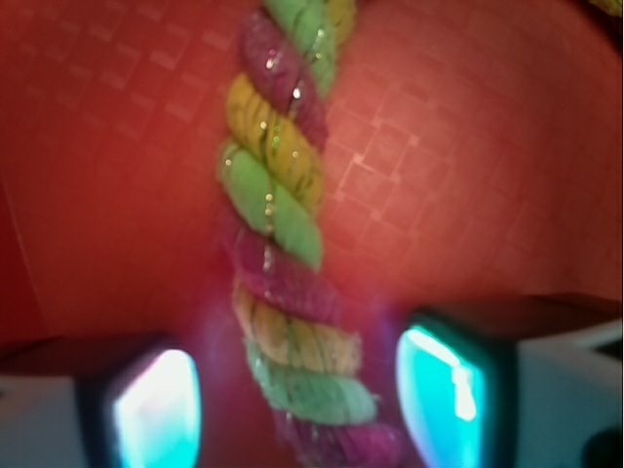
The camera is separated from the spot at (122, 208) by 0.072 metres.
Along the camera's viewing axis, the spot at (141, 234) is 0.072 metres out.
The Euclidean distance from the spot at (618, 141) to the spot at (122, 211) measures 0.120 metres.
